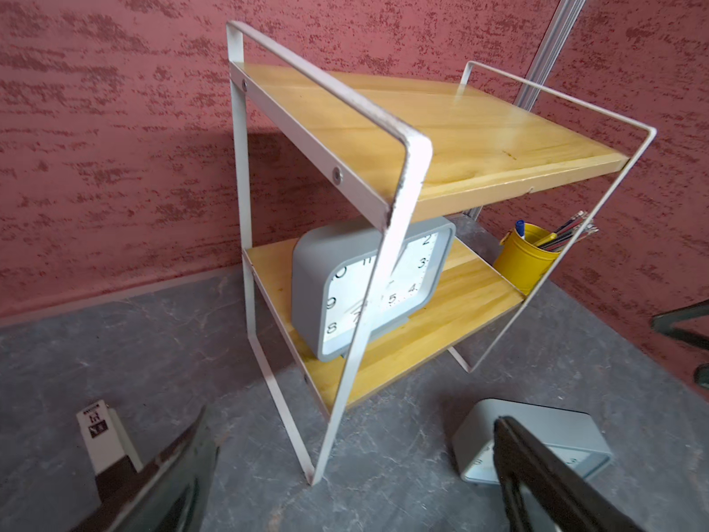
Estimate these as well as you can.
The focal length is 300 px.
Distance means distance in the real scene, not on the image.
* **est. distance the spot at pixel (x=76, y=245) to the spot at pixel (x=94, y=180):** 99 millimeters
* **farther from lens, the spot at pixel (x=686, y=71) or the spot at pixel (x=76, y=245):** The spot at pixel (x=686, y=71)
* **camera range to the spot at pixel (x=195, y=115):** 388 millimeters
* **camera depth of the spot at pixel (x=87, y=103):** 327 millimeters
